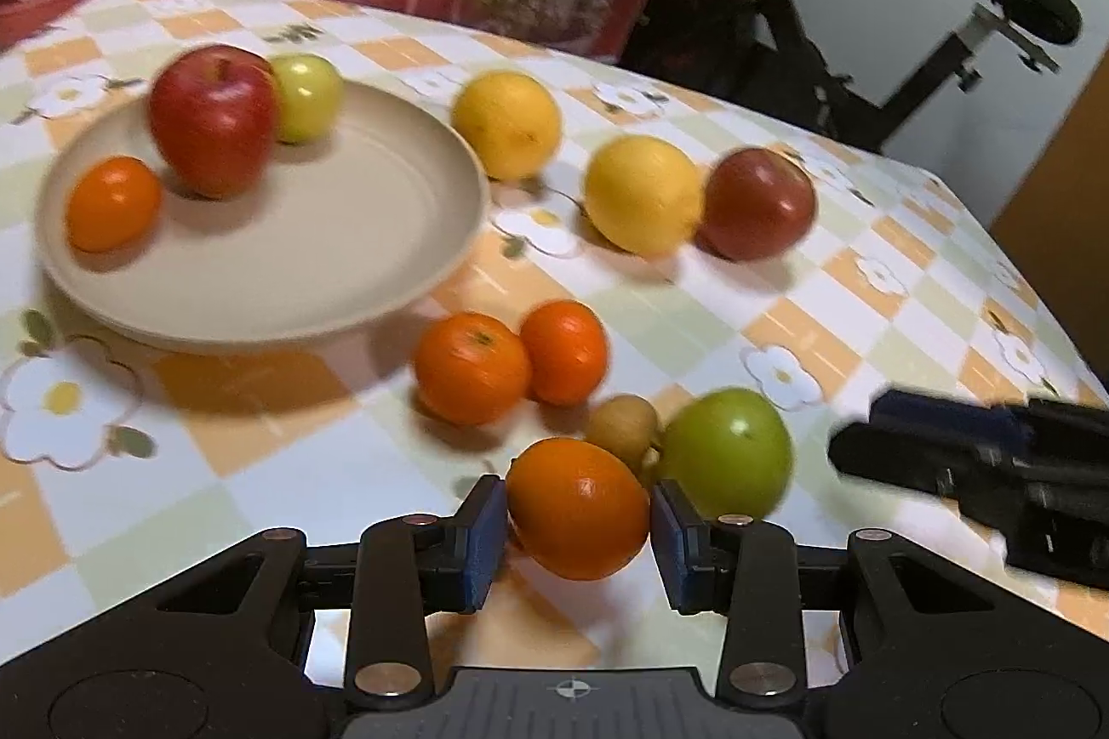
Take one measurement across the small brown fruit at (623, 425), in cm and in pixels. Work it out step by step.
Physical span ≈ 2.3 cm
Edges: (596, 406), (652, 446)
Span in the image = √((652 - 596)² + (446 - 406)²) = 69 px
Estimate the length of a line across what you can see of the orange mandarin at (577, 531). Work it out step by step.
Physical span ≈ 3.6 cm
Edges: (577, 440), (577, 581)
Span in the image = 581 - 440 = 141 px
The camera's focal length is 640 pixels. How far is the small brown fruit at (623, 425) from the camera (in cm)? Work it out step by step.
Distance = focal length × physical span / span in the image = 640 × 2.3 / 69 = 21.3 cm
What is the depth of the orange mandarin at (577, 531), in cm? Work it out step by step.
Distance = focal length × physical span / span in the image = 640 × 3.6 / 141 = 16.3 cm
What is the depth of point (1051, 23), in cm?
78.7
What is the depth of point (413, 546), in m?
0.104
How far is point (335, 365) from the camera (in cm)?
21.2
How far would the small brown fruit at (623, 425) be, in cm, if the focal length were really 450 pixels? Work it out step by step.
Distance = focal length × physical span / span in the image = 450 × 2.3 / 69 = 15.0 cm
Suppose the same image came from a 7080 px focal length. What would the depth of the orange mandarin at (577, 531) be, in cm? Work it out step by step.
Distance = focal length × physical span / span in the image = 7080 × 3.6 / 141 = 180.8 cm
